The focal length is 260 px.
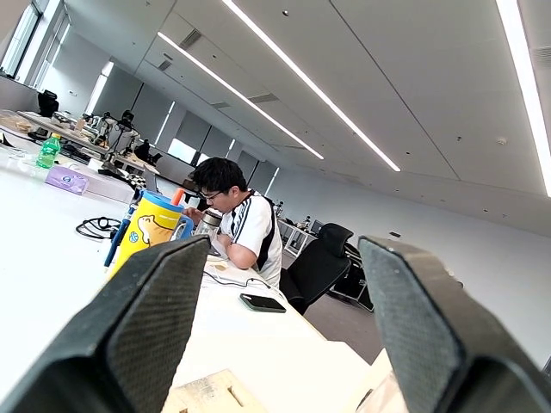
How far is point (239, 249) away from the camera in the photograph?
3.477ft

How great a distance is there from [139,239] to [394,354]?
0.55 metres

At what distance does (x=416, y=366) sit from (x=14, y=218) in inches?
33.48

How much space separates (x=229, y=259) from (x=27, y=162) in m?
0.89

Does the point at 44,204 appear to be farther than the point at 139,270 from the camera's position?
Yes

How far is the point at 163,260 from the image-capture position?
0.230 feet

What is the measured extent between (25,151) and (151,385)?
162.7 cm

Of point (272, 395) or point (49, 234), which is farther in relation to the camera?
point (49, 234)

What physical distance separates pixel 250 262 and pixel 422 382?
3.407 feet

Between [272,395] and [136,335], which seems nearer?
[136,335]

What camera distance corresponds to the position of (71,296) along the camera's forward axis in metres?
0.45

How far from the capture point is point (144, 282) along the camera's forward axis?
6.2cm

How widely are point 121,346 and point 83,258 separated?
0.68 m

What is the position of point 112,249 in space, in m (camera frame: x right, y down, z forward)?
(-0.350, 0.049, 0.542)

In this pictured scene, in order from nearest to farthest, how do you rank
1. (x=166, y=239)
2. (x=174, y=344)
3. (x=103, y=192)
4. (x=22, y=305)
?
(x=174, y=344)
(x=22, y=305)
(x=166, y=239)
(x=103, y=192)

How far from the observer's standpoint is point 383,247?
3.06 inches

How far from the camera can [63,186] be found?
0.98 m

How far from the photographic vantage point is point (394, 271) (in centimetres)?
7.1

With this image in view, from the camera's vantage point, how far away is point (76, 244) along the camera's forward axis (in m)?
0.63

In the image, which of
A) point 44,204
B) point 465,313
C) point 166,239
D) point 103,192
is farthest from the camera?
point 103,192

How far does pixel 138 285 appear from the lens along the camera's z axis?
0.06 meters

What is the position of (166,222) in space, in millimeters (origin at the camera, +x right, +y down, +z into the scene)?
(-235, -6, 535)

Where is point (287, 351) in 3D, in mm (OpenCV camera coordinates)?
(14, 297, 614)
